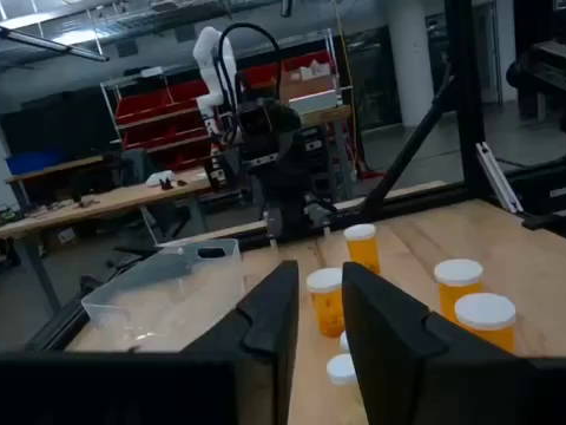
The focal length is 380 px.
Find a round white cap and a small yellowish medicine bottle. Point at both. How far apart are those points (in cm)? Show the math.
Round white cap: pixel (324, 279), depth ≈ 42.3 cm
Small yellowish medicine bottle: pixel (458, 273), depth ≈ 37.2 cm
Difference in the image plane ≈ 12.7 cm
Depth difference = 42.3 - 37.2 = 5.1 cm
Straight-line distance = √(difference in the image plane² + depth difference²) = √(12.7² + 5.1²) = 13.7 cm
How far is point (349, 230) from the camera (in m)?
0.550
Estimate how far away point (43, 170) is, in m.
3.440
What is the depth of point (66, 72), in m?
4.619
